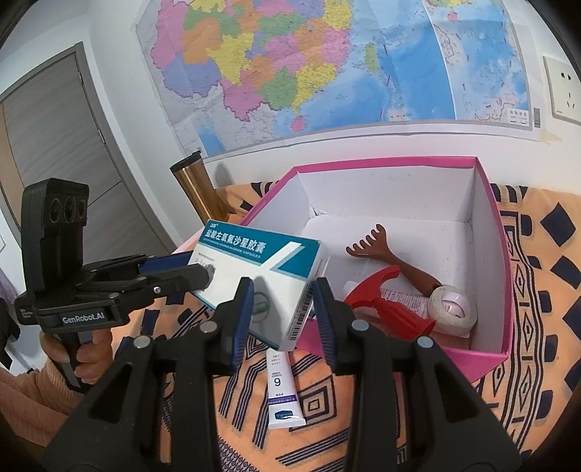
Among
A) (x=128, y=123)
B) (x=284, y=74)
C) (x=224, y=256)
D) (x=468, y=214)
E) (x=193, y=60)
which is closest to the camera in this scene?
(x=224, y=256)

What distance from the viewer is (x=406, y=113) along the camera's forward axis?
0.256 meters

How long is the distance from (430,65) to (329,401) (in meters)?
0.412

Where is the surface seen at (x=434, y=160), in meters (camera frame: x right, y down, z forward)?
(0.197, -0.087, 0.229)

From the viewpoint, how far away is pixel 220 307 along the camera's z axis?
9.0 cm

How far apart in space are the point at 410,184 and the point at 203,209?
0.463m

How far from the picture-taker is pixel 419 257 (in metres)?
0.251

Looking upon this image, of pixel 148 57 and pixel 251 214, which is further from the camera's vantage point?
pixel 148 57

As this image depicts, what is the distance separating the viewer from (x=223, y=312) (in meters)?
0.087

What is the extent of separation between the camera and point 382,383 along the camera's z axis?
0.048 meters

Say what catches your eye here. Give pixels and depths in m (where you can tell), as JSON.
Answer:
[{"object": "brown rake-shaped scratcher", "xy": [366, 247], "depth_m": 0.293}, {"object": "small white tube", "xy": [281, 392], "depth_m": 0.176}, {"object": "open pink box", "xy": [490, 254]}, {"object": "gold tumbler", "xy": [199, 192], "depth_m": 0.514}]

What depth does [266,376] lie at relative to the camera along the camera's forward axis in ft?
0.690

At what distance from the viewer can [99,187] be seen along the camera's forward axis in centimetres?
101.5

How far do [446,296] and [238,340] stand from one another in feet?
0.690

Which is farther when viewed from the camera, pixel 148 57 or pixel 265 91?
pixel 148 57

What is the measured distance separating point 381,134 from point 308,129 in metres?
0.138

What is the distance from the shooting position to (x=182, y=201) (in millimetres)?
1027

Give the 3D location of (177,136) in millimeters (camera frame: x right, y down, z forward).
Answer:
(-368, -322, 676)
